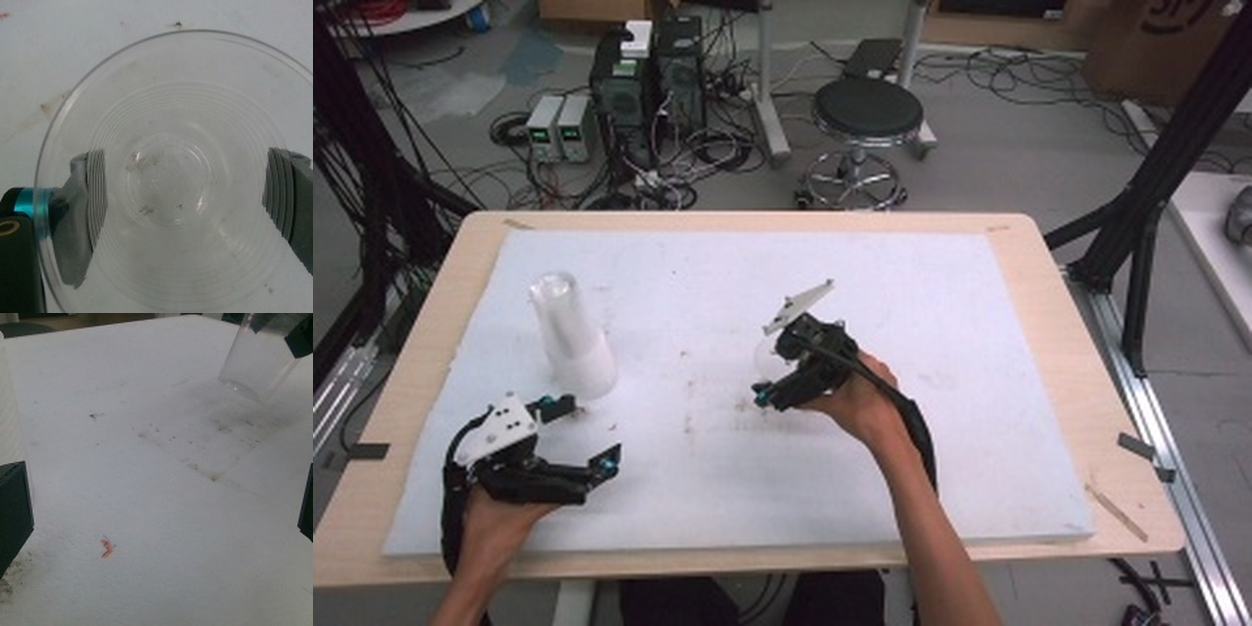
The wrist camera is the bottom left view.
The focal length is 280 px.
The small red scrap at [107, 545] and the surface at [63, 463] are 7.5 cm apart.
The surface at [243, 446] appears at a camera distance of 24.1 cm.
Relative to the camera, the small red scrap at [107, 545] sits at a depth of 14.8 cm.
